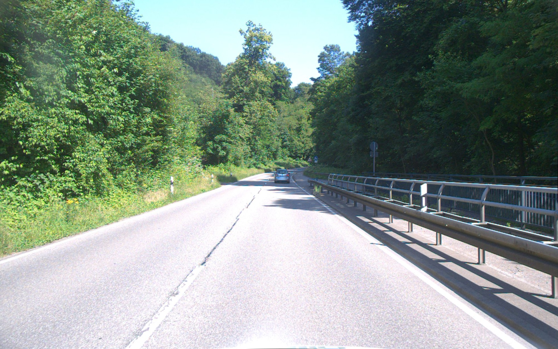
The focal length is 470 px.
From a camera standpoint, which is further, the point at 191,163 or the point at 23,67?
the point at 191,163

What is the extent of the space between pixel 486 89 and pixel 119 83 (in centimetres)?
1601

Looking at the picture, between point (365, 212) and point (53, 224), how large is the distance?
32.4 ft

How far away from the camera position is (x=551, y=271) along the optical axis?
4.96m

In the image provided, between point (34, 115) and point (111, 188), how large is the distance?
540cm

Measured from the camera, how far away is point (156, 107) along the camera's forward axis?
23514 mm

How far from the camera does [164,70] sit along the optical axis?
23.3 meters

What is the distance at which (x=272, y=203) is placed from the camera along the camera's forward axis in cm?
2211

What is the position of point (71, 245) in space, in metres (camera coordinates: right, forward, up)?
(-4.41, 9.75, -1.45)

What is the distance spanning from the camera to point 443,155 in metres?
29.3

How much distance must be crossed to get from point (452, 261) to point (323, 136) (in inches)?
2865

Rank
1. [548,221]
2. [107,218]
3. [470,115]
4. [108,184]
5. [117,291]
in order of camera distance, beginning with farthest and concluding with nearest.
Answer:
[470,115], [108,184], [107,218], [548,221], [117,291]

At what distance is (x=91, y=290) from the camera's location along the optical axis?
239 inches

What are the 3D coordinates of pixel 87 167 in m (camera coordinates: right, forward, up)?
(-6.45, 15.44, 0.12)

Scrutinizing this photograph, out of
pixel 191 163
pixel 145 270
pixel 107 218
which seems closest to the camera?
pixel 145 270

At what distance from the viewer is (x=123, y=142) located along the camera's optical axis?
20916 mm

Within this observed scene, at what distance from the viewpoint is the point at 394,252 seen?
9.04 meters

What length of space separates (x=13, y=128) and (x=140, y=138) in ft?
31.3

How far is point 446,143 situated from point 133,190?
63.6 ft

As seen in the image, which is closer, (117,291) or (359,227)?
(117,291)

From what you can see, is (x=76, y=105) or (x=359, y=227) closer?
(x=359, y=227)

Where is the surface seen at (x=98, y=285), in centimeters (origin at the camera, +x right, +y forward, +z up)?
(-250, 635, -147)

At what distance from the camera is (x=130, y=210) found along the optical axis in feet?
55.8
